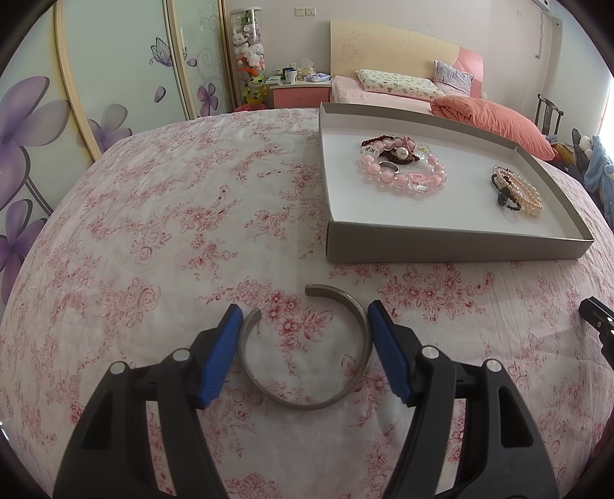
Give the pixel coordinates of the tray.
column 441, row 242

